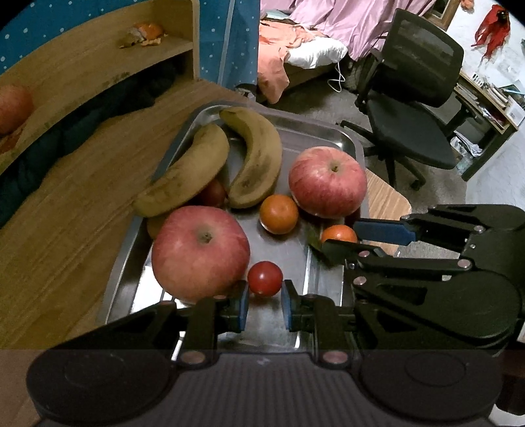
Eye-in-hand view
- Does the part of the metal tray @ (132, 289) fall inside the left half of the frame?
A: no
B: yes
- B
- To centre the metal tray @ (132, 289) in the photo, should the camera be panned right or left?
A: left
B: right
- A
